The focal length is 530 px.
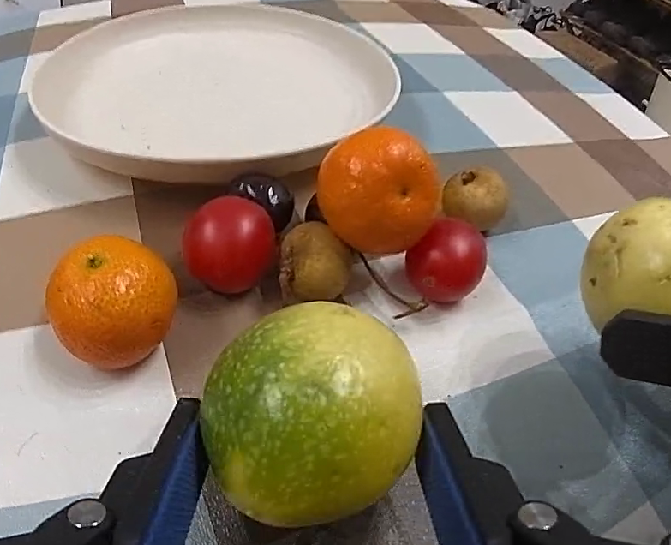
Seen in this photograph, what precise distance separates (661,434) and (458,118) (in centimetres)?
22.0

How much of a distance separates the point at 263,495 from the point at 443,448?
3.5cm

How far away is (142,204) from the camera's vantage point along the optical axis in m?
0.217

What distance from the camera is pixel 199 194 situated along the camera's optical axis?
227 mm

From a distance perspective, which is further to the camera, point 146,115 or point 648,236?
point 146,115

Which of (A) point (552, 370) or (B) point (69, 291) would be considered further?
(A) point (552, 370)

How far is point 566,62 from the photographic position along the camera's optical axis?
0.446 m

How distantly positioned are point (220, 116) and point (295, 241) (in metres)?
0.120

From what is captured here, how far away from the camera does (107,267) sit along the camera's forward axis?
0.144 metres

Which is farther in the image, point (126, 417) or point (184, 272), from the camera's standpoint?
point (184, 272)

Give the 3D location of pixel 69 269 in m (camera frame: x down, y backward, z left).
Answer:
(-0.001, -0.143, 0.079)

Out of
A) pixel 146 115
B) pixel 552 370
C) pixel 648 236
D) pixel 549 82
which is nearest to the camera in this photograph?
pixel 648 236

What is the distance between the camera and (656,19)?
1.421 m

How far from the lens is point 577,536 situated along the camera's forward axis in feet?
0.226

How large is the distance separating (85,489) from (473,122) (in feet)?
0.948

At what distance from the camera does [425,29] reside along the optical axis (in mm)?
436

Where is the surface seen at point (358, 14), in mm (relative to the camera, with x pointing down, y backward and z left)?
(-234, -437, -23)

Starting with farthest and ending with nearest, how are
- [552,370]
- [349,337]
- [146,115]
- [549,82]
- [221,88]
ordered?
[549,82] > [221,88] > [146,115] > [552,370] > [349,337]

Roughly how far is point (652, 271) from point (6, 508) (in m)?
0.190

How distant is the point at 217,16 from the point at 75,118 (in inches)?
5.38

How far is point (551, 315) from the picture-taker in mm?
204

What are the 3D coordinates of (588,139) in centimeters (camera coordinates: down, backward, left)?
(-9.3, -33.1, -17.7)

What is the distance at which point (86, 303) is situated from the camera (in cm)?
13.8
